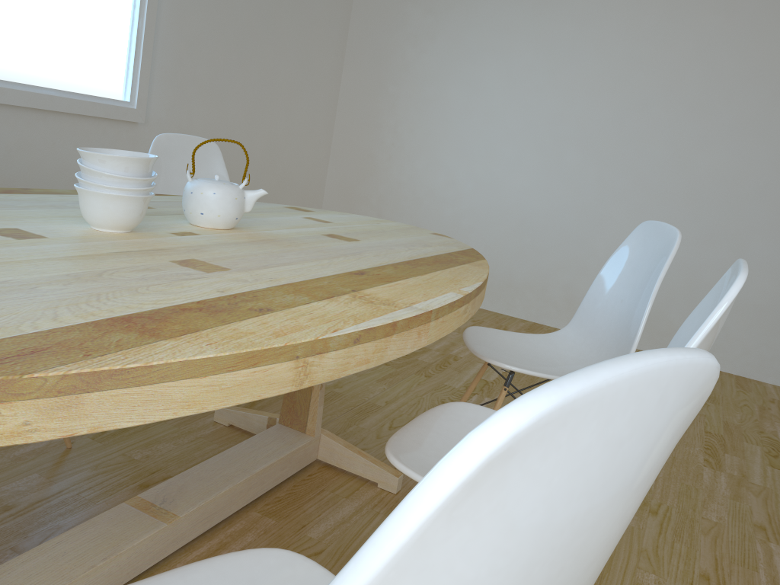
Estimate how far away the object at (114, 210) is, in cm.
136.2
